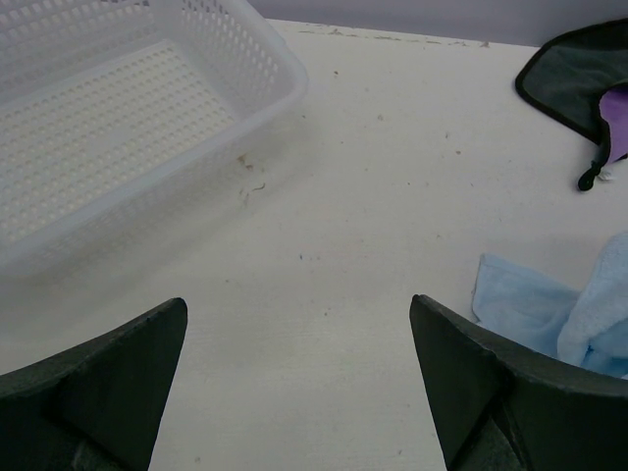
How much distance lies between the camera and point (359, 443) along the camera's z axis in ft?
1.10

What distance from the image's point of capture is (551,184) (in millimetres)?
486

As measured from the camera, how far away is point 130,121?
0.42 meters

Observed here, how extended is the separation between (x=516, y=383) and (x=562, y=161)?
0.53m

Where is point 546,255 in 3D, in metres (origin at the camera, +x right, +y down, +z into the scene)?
(0.264, 0.020, 0.443)

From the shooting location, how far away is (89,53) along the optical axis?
42.9cm

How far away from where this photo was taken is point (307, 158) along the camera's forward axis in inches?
17.44

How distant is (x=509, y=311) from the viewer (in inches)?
16.06

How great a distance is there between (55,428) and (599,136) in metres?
0.65

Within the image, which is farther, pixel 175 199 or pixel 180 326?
pixel 175 199

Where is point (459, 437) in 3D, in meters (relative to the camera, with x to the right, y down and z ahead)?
(0.037, 0.053, 0.102)

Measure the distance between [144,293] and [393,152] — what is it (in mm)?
318

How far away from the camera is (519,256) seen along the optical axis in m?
0.44

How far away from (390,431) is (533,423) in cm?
31.1

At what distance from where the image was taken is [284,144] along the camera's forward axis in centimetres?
44.5

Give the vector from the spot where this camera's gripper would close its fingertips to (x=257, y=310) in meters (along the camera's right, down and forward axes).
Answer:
(-0.052, 0.044, 0.219)

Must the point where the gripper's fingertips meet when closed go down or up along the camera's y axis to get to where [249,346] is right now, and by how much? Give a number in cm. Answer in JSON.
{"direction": "down", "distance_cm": 7.6}

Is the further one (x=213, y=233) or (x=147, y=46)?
(x=147, y=46)

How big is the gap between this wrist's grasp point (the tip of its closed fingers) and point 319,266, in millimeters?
247

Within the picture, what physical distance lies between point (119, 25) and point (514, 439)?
0.53 metres

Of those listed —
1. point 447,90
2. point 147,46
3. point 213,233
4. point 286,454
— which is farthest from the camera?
point 447,90

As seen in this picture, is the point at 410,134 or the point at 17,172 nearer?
the point at 17,172

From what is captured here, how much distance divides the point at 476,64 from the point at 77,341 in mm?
601

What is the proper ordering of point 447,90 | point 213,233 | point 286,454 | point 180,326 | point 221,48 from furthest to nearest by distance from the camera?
point 447,90
point 221,48
point 213,233
point 286,454
point 180,326

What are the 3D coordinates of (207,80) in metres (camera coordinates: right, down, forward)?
(-0.135, -0.188, 0.454)

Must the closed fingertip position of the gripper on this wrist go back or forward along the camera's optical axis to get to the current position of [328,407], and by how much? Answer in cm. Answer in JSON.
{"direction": "forward", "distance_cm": 19.5}

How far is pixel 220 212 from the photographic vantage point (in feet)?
1.31
